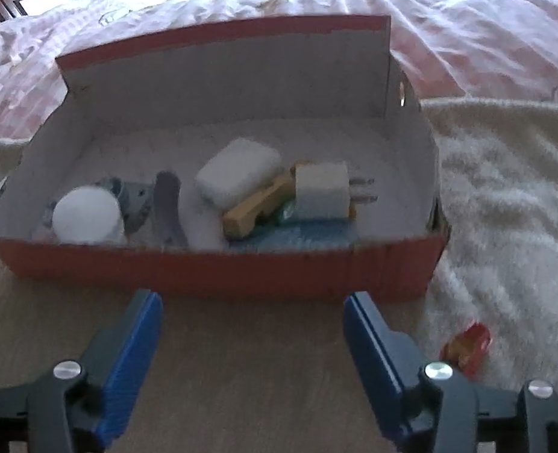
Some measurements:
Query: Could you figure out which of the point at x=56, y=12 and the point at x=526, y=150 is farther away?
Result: That's the point at x=56, y=12.
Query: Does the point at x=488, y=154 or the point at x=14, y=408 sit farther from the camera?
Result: I'd go with the point at x=488, y=154.
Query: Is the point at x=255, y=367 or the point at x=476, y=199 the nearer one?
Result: Pretty sure it's the point at x=255, y=367.
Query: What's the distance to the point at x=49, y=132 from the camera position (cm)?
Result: Looks like 25.5 cm.
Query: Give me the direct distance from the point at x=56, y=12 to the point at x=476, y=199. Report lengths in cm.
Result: I get 99.1 cm.
